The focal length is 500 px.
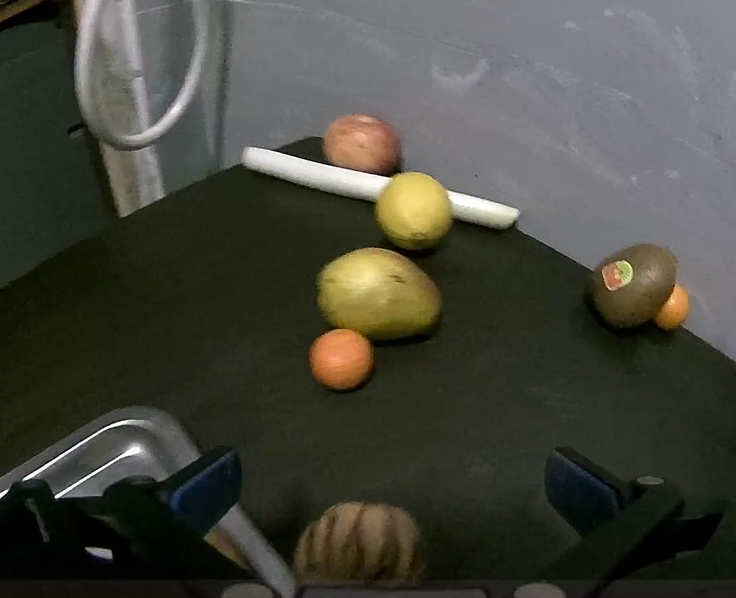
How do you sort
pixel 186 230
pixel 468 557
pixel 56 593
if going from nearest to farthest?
pixel 56 593 < pixel 468 557 < pixel 186 230

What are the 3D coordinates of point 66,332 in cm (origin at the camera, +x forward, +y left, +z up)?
(30.1, 21.0, -2.0)

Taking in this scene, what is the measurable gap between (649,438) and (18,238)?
1137mm

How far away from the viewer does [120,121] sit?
1.959 ft

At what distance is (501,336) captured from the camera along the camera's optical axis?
0.312 m

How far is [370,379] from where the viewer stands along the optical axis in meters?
0.284

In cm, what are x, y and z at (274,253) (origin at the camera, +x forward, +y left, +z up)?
(36.5, 6.9, 3.4)

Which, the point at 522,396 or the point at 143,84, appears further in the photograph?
the point at 143,84

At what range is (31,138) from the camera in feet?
2.626

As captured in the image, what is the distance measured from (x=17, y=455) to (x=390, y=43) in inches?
16.63

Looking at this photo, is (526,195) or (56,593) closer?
(56,593)

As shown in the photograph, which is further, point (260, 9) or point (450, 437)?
point (260, 9)

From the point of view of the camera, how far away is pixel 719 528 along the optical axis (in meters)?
0.065

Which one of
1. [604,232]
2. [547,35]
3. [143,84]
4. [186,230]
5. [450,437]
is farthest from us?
[143,84]

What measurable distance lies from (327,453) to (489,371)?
109mm

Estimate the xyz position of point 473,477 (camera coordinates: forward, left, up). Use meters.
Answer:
(0.239, -0.053, -0.091)

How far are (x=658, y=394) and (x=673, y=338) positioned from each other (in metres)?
0.063

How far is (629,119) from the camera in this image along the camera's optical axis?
292 millimetres

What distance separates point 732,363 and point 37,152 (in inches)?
45.03

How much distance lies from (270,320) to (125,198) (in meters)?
0.503

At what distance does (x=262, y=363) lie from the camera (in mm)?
290

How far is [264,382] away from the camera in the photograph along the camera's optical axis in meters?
0.280

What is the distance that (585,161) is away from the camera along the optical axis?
1.089ft
